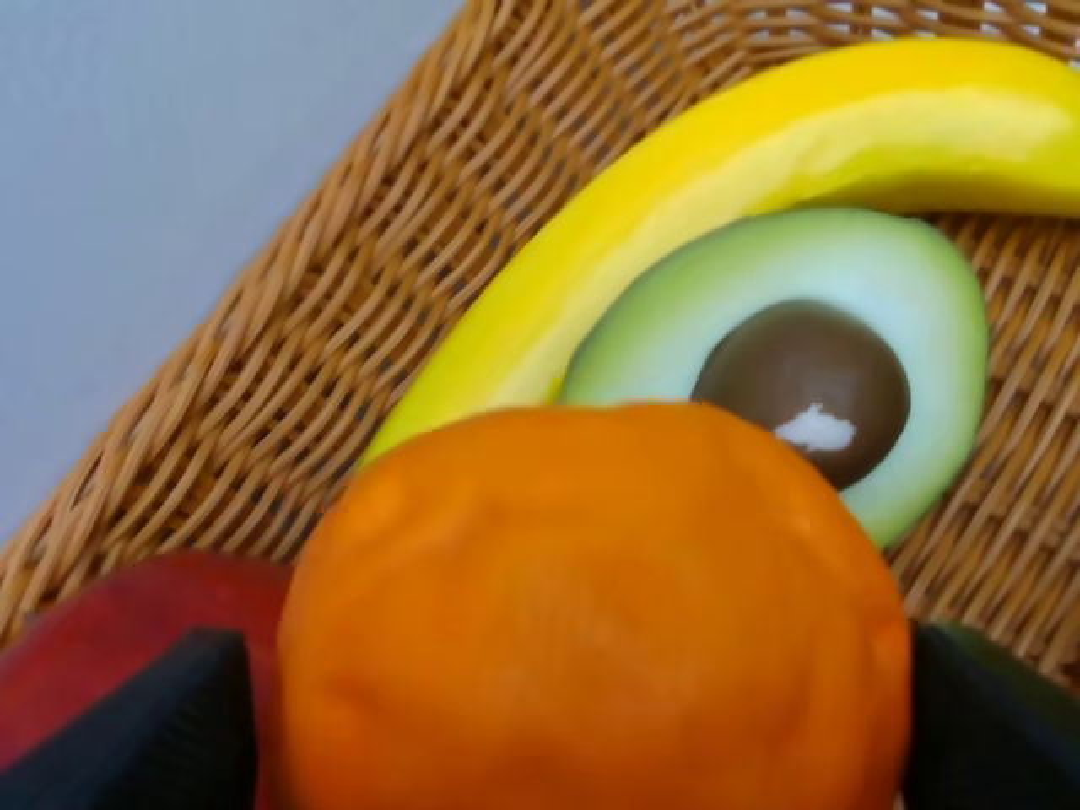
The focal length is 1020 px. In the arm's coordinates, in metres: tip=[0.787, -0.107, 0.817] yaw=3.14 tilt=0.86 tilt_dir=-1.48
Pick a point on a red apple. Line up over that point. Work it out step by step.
Red apple: at (98, 637)
Where the gripper would land: (600, 717)
Offset right in the image ≈ -0.066 m
Offset up in the image ≈ 0.008 m
Image right, in the arm's axes = (cos(yaw), sin(yaw)) = (cos(3.14), sin(3.14)) = (-1.000, 0.002)
Image up, in the arm's axes = (-sin(yaw), cos(yaw)) = (-0.002, -1.000)
Move = offset right · image right + offset up · image up = -0.066 · (-1.000, 0.002) + 0.008 · (-0.002, -1.000) = (0.066, -0.008) m
Goal = tip + move = (0.787, -0.107) + (0.066, -0.008) = (0.853, -0.115) m
Distance to move = √(0.066² + (-0.008)²) = 0.066 m
Already lined up (within 0.02 m)? 0.066 ≥ 0.02, so no
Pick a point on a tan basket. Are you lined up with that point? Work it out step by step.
Tan basket: at (226, 456)
Where the gripper would land: (600, 717)
Offset right in the image ≈ -0.074 m
Offset up in the image ≈ 0.056 m
Image right, in the arm's axes = (cos(yaw), sin(yaw)) = (cos(3.14), sin(3.14)) = (-1.000, 0.002)
Image up, in the arm's axes = (-sin(yaw), cos(yaw)) = (-0.002, -1.000)
Move = offset right · image right + offset up · image up = -0.074 · (-1.000, 0.002) + 0.056 · (-0.002, -1.000) = (0.074, -0.056) m
Goal = tip + move = (0.787, -0.107) + (0.074, -0.056) = (0.861, -0.163) m
Distance to move = √(0.074² + (-0.056)²) = 0.093 m
Lined up (within 0.02 m)? 0.093 ≥ 0.02, so no
